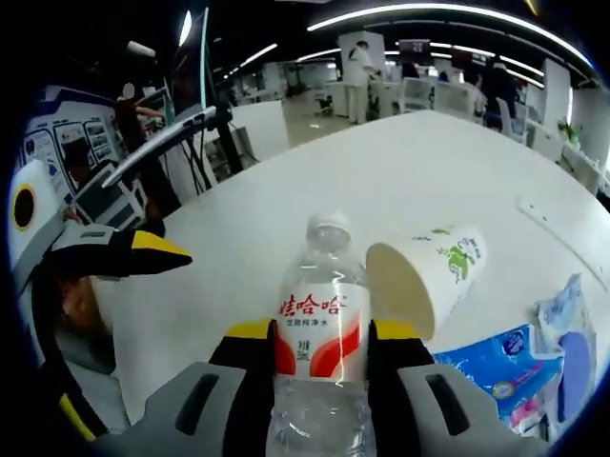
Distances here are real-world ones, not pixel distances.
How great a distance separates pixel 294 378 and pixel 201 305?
0.145 m

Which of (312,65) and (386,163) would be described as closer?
(386,163)

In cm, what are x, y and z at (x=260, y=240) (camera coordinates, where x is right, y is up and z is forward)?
(-6.6, -1.0, 22.6)

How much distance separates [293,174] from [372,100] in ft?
11.013

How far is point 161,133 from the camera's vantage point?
256 millimetres

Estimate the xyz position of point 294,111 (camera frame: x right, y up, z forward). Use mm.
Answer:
(-539, 2842, 4152)

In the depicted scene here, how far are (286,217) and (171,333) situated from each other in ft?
0.638

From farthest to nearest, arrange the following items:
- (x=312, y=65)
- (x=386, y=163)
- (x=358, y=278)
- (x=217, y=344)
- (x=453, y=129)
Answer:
1. (x=312, y=65)
2. (x=453, y=129)
3. (x=386, y=163)
4. (x=217, y=344)
5. (x=358, y=278)

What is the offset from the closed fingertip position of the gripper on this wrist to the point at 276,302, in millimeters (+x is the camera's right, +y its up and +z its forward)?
(-47, -6, 38)

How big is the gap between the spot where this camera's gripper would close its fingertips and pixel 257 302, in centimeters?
7.7

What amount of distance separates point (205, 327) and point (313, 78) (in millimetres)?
5581

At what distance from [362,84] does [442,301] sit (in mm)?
3426

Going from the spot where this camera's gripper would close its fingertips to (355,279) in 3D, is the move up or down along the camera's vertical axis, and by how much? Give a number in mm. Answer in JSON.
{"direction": "up", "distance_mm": 31}

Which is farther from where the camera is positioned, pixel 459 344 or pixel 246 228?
pixel 246 228

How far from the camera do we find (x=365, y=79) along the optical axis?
7.996 ft

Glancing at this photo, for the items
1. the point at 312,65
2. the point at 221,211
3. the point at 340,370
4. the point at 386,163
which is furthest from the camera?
the point at 312,65

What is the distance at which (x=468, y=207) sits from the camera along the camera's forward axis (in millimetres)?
214

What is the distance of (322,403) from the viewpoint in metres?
0.065

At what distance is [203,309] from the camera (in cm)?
16.6

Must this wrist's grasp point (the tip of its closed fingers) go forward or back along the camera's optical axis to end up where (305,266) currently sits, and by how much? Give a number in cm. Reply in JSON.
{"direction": "back", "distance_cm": 2.1}

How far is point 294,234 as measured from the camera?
0.224 meters

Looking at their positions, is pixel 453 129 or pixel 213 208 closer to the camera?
pixel 213 208

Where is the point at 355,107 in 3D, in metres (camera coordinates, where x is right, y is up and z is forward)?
(0.631, 2.063, 2.836)

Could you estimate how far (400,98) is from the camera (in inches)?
85.55

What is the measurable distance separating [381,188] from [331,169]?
0.097 m

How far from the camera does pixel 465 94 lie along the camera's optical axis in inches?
53.21

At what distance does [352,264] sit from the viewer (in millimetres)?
108
